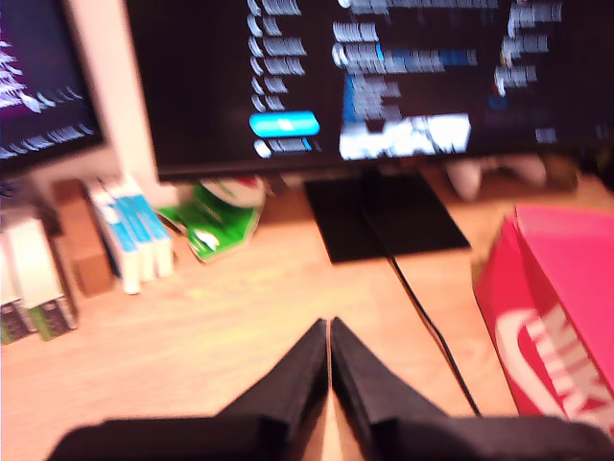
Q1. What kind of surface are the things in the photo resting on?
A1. They are on a light wood-coloured desk or tabletop.

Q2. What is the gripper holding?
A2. Nothing

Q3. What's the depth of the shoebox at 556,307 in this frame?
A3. 35.3 cm

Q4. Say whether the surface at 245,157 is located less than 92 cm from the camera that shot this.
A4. yes

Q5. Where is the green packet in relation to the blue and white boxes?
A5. The green packet is just to the right of the blue and white boxes.

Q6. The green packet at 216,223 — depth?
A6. 55.4 cm

